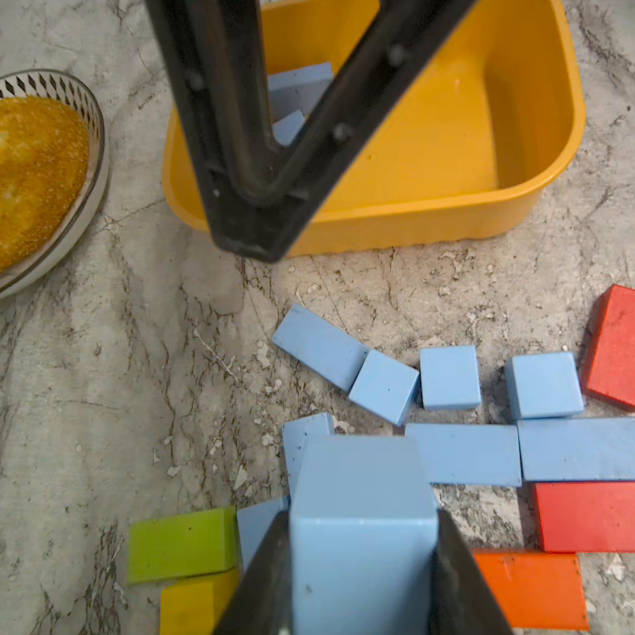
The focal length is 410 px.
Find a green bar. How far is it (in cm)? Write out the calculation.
Pixel: (180, 546)
Opposite edges: (128, 553), (236, 537)
Apparent span = sqrt((236 - 128)^2 + (553 - 537)^2) = 109 px
Actual span ≈ 6.1 cm
Depth = focal length * actual span / apparent span = 410 * 6.1 / 109 = 22.9 cm
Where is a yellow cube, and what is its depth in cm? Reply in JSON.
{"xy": [196, 599], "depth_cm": 20.0}
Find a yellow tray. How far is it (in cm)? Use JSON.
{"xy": [480, 136], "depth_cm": 27.9}
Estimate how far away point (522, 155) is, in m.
0.261
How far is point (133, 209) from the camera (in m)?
0.315
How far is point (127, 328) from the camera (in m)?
0.285
